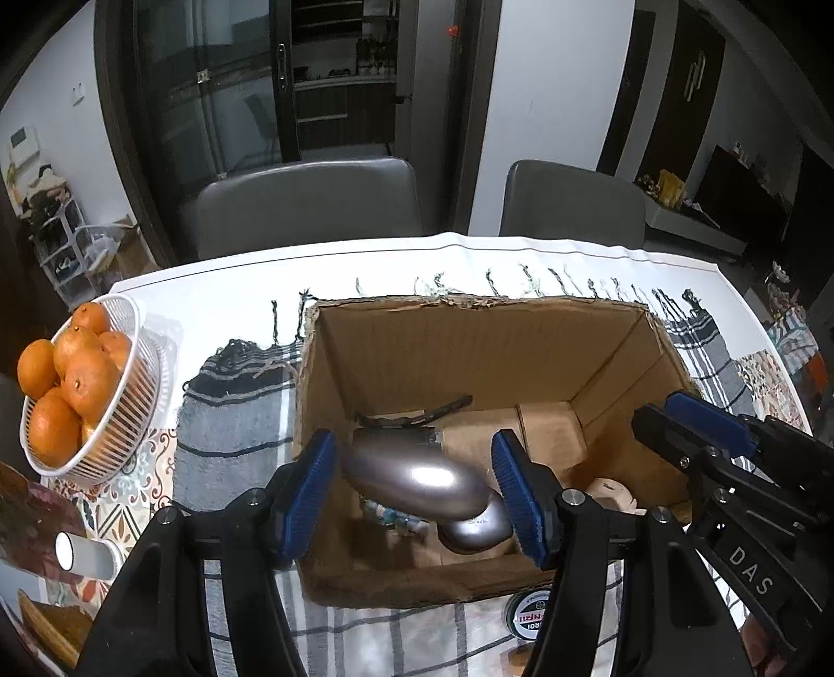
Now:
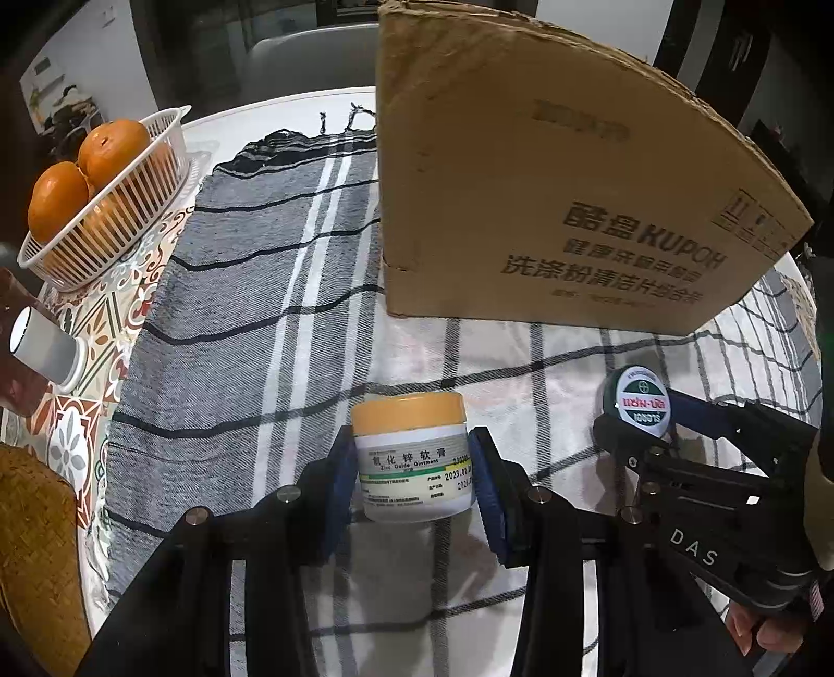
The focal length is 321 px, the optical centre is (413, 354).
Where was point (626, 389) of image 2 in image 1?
[523, 610]
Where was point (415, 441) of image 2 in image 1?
out of view
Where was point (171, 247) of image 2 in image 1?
[167, 478]
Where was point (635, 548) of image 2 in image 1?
on the gripper
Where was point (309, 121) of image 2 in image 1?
[262, 309]
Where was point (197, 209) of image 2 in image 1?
[180, 443]
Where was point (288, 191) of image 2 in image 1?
[255, 436]
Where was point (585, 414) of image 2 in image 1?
[494, 621]
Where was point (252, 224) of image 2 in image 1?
[232, 472]
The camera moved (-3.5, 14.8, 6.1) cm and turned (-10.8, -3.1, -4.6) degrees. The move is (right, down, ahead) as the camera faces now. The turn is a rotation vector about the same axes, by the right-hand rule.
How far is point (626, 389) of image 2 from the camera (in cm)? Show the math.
In image 1: (523, 610)
Lens distortion: too large to triangulate
Estimated depth ≈ 14.5 cm
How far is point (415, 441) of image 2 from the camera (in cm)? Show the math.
In image 1: out of view, so can't triangulate
Estimated depth ≈ 9.2 cm
